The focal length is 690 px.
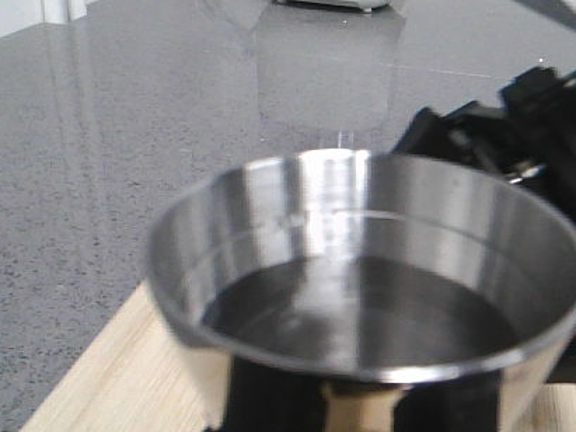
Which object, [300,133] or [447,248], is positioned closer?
[447,248]

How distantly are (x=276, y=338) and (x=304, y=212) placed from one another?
18 mm

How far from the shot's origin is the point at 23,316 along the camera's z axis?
33.2 cm

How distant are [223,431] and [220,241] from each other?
1.01 inches

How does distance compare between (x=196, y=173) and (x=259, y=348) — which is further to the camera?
(x=196, y=173)

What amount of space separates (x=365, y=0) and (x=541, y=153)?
75.0cm

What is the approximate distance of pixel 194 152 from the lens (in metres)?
0.51

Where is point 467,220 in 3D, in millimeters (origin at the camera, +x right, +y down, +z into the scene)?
(23, 1, 88)

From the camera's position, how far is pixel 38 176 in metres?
0.46

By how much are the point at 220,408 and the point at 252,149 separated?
1.503 feet

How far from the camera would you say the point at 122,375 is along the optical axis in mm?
271

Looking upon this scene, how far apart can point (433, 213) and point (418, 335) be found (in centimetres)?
1.7

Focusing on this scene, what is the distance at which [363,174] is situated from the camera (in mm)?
92

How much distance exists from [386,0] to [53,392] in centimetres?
80.5

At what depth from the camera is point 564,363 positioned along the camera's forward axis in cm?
20.2

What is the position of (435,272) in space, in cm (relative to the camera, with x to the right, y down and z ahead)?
(2.0, 0.8, 9.3)

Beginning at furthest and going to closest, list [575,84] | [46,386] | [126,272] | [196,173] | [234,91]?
[234,91] → [196,173] → [126,272] → [46,386] → [575,84]

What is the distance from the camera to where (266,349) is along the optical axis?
95mm

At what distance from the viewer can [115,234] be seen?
0.40 metres

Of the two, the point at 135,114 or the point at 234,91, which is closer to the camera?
the point at 135,114

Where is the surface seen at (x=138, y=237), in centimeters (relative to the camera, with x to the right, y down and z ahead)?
(-8.4, 1.2, 39.8)

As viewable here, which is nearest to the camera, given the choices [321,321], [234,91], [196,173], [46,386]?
[321,321]

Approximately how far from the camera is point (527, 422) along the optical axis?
9.94 inches
